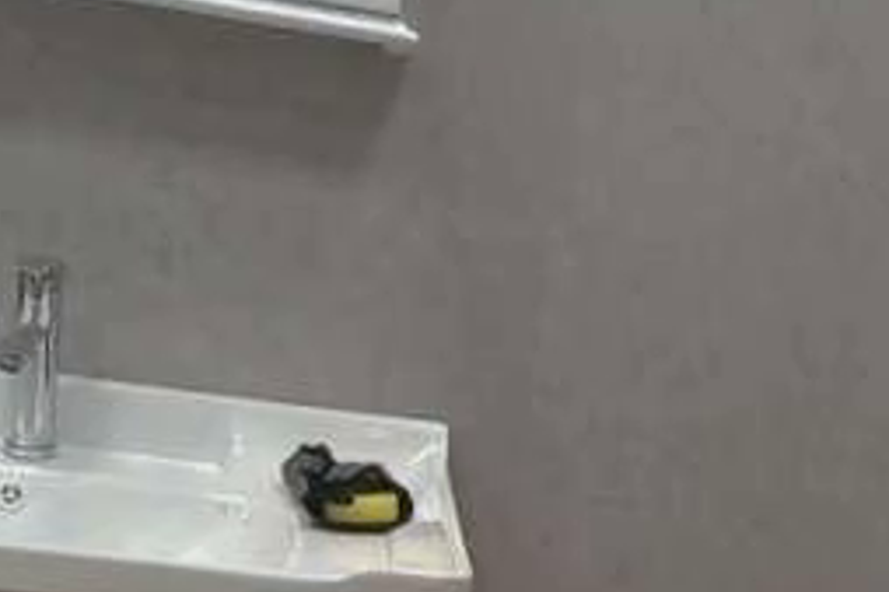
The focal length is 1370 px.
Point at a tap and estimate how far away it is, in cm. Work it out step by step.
Pixel: (33, 348)
Edge pixels: (24, 460), (29, 261)
Apparent size = √((29 − 24)² + (460 − 261)²) = 199 px
Physical size ≈ 19.3 cm
Distance = focal length × physical size / apparent size = 1370 × 19.3 / 199 = 132.9 cm
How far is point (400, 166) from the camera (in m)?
1.385
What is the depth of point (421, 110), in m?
1.375
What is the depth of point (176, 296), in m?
1.382
